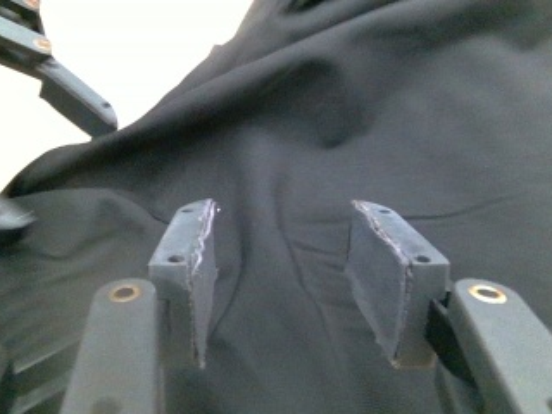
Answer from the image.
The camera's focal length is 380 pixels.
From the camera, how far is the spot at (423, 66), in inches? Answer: About 10.0 in.
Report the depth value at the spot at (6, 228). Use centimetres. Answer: About 13.4 cm.
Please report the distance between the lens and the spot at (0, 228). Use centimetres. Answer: About 13.3 cm.
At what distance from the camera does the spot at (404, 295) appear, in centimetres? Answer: About 7.4 cm.
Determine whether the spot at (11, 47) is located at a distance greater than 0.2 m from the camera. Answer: No.
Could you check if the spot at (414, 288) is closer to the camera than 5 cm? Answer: No.
